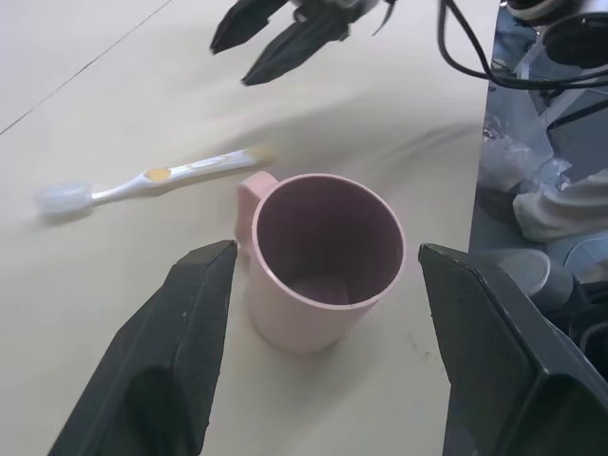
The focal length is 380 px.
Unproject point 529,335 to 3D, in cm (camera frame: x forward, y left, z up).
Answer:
(6.2, -3.8, -1.8)

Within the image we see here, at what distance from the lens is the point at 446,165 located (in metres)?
0.368

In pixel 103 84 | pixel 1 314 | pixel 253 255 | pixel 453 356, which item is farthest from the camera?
pixel 103 84

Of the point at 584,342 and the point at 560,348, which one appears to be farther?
the point at 584,342

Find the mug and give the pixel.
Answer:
(317, 262)

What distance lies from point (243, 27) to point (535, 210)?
1.102 m

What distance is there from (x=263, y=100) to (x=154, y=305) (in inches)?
13.38

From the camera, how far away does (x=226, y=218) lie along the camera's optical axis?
0.297 meters

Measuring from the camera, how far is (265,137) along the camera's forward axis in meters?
0.350

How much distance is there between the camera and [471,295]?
0.246 ft

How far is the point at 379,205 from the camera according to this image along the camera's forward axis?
0.637ft

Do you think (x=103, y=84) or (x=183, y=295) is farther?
(x=103, y=84)

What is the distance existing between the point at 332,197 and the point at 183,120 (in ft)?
0.680

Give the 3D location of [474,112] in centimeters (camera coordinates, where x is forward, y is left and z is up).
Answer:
(41.6, -19.1, 13.1)

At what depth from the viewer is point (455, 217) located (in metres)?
0.337

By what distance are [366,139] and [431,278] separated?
0.950ft

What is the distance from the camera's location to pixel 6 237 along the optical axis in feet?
0.860

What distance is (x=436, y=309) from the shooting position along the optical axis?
0.308 feet
